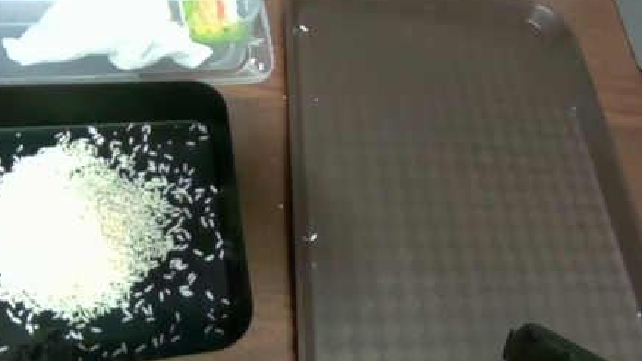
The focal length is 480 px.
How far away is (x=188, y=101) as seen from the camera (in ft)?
1.142

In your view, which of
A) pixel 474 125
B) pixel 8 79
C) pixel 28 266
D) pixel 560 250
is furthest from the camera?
pixel 474 125

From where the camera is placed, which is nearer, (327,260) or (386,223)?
(327,260)

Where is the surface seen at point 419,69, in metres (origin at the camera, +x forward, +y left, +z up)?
(0.445, -0.090, 0.101)

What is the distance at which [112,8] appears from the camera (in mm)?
326

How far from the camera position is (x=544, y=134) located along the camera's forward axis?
0.450 m

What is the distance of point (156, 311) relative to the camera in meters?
0.304

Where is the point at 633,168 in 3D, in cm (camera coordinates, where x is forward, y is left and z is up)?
(46.5, -29.2, 1.2)

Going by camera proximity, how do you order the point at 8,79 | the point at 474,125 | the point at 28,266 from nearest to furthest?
the point at 28,266
the point at 8,79
the point at 474,125

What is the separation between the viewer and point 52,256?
0.983ft

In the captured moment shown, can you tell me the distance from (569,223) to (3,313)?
43.1 centimetres

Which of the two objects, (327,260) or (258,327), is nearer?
(258,327)

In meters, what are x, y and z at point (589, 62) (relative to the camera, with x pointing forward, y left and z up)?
(0.510, -0.276, 0.122)

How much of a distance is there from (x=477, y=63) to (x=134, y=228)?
0.345m

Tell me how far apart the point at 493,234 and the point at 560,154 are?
114 mm

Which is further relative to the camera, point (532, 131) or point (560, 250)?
point (532, 131)

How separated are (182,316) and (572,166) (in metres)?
0.359

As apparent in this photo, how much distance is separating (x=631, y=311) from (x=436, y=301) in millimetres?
167

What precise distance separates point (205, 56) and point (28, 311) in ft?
0.731

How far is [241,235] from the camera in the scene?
319 mm

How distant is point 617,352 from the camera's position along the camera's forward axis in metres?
0.378

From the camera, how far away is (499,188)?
413mm

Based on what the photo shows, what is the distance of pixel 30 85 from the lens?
0.992ft
